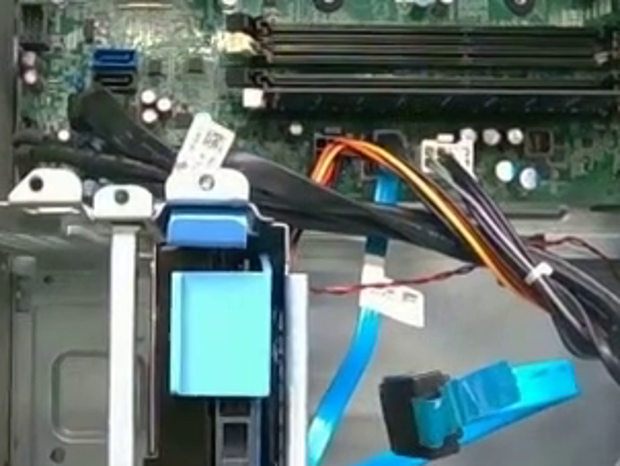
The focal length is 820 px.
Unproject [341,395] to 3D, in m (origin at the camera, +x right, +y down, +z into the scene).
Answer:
(0.010, 0.051, 0.258)

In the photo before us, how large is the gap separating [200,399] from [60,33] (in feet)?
0.63

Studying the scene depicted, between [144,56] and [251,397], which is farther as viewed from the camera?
[144,56]

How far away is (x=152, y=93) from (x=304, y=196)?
8.9cm

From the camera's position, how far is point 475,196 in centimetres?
27.4

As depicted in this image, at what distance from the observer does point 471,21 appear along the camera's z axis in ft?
1.07

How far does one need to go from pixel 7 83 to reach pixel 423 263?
0.16m

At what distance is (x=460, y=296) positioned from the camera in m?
0.34

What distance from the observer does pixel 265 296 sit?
17.2cm

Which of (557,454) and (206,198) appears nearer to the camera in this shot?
(206,198)

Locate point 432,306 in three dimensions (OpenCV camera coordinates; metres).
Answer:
(0.049, 0.030, 0.336)

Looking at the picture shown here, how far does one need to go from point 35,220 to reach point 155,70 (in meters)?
0.14

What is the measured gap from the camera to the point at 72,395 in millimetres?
313

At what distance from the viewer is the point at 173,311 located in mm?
167

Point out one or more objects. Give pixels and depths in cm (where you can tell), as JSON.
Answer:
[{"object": "disk", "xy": [224, 384], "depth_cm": 16.9}, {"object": "blue data cable", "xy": [467, 413]}, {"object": "drive cage", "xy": [50, 423], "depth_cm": 31.1}]

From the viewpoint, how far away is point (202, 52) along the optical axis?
0.32 metres

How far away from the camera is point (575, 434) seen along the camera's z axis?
1.105 feet

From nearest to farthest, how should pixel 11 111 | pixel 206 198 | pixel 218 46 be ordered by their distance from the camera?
pixel 206 198 < pixel 11 111 < pixel 218 46
